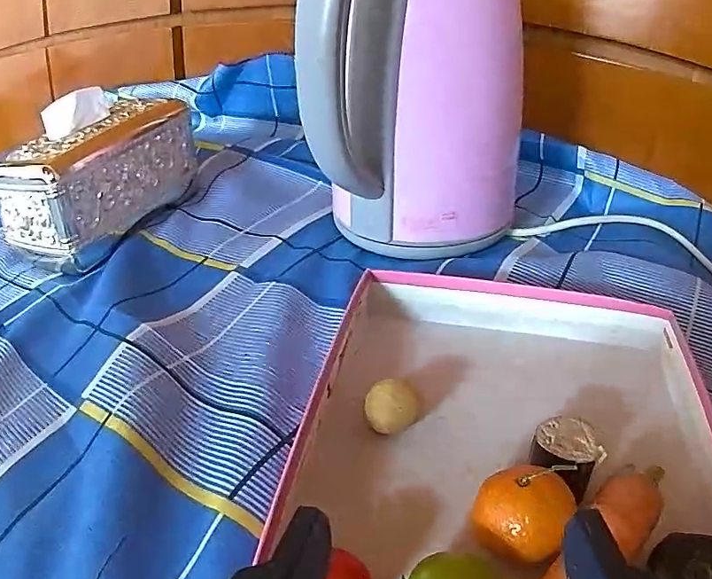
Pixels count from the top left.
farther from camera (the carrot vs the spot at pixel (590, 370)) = spot at pixel (590, 370)
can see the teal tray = false
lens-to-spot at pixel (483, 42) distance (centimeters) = 31.9
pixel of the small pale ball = (392, 405)
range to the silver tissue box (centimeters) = 39.8
